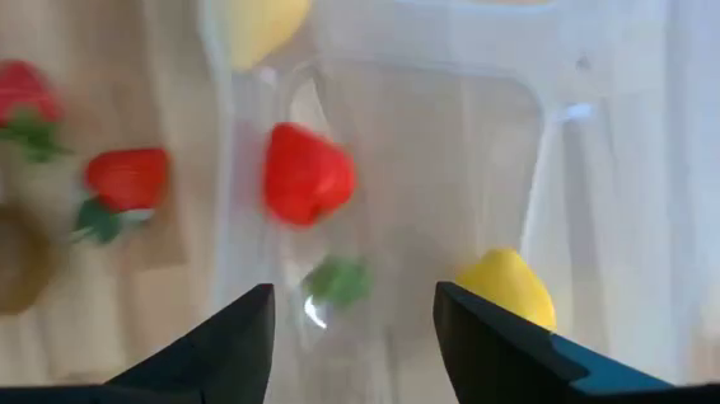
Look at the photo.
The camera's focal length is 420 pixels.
Q1. Using top-left origin pixel coordinates, which of the yellow fruit at pixel <504, 291> or the red strawberry at pixel <307, 174> has the maximum vertical coordinate?
A1. the yellow fruit

Q2. If the yellow fruit at pixel <504, 291> and the red strawberry at pixel <307, 174> were accidentally swapped, on which side of the yellow fruit at pixel <504, 291> would the red strawberry at pixel <307, 174> then be, right or left?
A2. right

Q3. Excluding the object nearer the left edge of the view, which one remains, the yellow fruit at pixel <504, 291> or the red strawberry at pixel <307, 174>?
A3. the yellow fruit

Q4. Using screen coordinates where y increases downward, is the dy needed to move a cursor from the yellow fruit at pixel <504, 291> to the red strawberry at pixel <307, 174> negative or positive?
A4. negative

